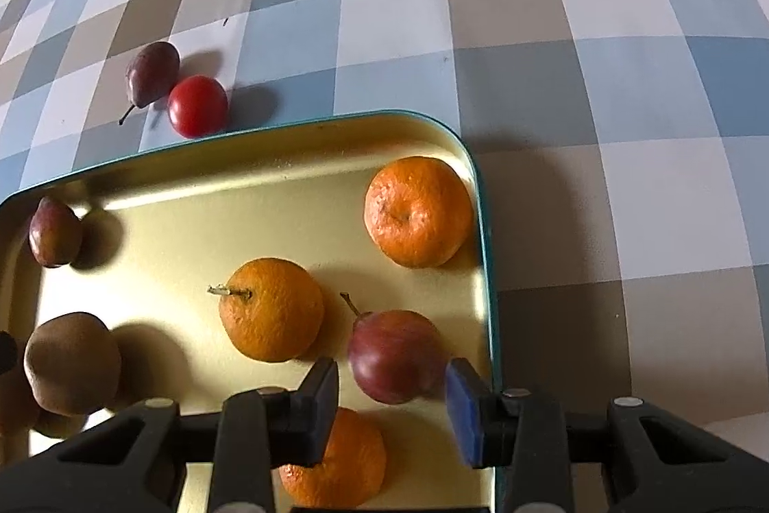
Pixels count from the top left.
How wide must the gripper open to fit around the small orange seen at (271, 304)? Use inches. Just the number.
1.6
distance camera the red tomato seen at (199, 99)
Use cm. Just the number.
24.9
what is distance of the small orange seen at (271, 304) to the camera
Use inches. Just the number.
7.5
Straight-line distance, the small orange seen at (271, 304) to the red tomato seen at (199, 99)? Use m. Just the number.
0.128
